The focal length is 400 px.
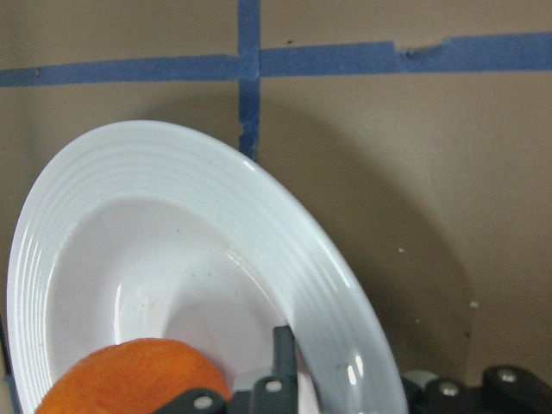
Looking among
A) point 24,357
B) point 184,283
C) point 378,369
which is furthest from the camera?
point 24,357

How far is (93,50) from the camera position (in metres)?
0.19

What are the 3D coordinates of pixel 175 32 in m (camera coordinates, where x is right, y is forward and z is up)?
(-0.042, 0.166, 0.072)

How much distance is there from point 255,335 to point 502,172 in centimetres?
11.2

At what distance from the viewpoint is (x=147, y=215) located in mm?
165

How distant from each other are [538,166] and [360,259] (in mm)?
63

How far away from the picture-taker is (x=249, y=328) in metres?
0.17

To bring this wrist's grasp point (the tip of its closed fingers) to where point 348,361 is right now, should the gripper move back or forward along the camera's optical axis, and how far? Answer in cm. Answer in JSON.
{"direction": "back", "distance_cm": 4.3}

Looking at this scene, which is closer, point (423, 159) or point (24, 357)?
point (423, 159)

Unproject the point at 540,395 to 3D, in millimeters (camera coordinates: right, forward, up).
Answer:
(64, 97, -46)

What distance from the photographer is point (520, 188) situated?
4.59 inches

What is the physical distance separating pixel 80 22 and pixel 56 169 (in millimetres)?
74

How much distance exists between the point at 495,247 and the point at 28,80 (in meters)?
0.24

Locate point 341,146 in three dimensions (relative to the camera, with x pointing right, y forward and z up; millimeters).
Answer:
(22, 141, 21)

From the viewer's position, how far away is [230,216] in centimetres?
13.6

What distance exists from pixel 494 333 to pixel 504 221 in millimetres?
37

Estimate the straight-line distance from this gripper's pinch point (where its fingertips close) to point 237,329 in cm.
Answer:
3.4

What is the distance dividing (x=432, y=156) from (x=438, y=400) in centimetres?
7.0

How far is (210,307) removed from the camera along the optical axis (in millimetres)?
181

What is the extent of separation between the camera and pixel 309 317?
123 millimetres

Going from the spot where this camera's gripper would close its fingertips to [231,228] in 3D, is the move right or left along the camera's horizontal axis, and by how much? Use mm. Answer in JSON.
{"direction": "left", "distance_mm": 28}

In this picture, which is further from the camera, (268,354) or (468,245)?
(268,354)

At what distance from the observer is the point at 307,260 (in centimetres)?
12.2

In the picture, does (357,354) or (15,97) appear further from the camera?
(15,97)

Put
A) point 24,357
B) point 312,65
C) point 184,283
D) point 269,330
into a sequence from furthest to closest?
point 24,357 > point 184,283 > point 269,330 > point 312,65

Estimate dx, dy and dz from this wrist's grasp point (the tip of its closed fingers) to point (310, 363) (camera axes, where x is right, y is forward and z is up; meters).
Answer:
(-0.001, -0.035, 0.009)

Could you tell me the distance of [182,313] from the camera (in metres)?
0.19
